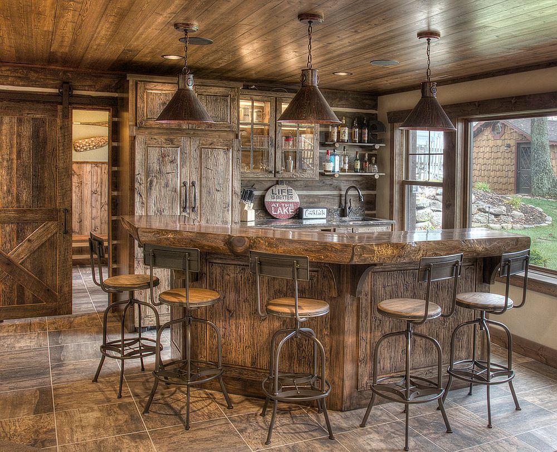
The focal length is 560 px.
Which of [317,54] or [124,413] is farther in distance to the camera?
[317,54]

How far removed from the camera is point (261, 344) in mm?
3871

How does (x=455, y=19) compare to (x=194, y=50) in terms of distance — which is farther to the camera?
(x=194, y=50)

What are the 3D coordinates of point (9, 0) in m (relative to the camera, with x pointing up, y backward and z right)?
(1.37, -3.42, -1.64)

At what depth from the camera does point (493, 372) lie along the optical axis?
397 centimetres

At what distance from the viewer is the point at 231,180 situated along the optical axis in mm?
5801

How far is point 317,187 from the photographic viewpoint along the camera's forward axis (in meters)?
6.98

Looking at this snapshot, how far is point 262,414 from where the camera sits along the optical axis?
3654 millimetres

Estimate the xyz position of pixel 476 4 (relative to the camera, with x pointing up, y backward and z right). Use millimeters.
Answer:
(1327, -3346, 1183)

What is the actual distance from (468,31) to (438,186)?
2543 mm

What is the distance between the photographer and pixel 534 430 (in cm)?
350

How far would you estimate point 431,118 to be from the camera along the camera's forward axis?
392cm

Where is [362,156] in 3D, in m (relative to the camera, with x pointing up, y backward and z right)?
(0.89, -7.20, 1.09)

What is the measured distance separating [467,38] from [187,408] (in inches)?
129

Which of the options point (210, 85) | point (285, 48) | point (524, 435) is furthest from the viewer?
point (210, 85)

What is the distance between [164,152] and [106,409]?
263 cm

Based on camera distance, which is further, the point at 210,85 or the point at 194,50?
the point at 210,85

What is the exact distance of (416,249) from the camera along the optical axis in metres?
3.46

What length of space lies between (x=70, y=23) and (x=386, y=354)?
3181mm

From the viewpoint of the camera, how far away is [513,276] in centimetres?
531

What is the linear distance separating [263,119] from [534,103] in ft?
9.13

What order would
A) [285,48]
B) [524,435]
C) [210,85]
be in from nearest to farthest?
[524,435]
[285,48]
[210,85]

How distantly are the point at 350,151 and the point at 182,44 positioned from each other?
3144mm
